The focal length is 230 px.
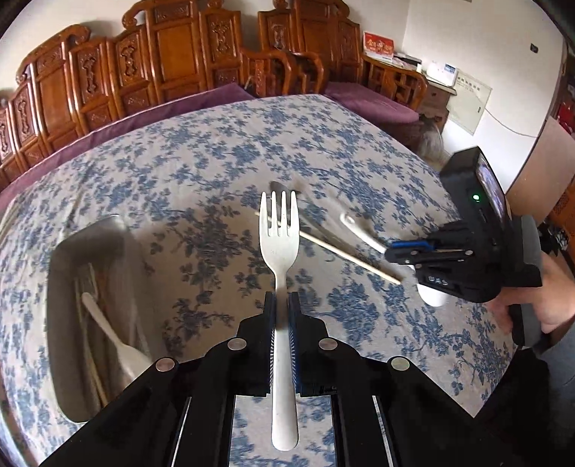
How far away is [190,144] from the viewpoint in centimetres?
40.5

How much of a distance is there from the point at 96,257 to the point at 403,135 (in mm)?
1265

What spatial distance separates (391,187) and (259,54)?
82.1 centimetres

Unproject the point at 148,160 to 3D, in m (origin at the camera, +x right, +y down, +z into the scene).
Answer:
(-0.264, -0.141, 0.371)

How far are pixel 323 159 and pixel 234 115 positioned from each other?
27.0 cm

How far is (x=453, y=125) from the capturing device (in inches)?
50.27

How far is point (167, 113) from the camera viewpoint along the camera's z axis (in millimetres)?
784

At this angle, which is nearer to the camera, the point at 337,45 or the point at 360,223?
the point at 360,223

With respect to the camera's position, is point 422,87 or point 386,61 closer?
point 422,87

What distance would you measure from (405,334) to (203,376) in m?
0.217

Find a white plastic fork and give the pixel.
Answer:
[280, 245]

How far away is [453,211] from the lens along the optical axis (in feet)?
1.101

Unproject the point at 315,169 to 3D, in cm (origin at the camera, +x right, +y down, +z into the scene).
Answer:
(4.5, -10.4, 36.5)

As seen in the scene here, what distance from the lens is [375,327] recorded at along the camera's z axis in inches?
8.17

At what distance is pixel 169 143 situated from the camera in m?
0.409

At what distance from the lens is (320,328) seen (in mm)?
87

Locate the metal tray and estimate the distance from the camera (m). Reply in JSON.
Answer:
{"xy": [93, 241], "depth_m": 0.208}

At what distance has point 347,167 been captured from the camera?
1.232 feet

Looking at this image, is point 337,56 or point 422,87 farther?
point 337,56
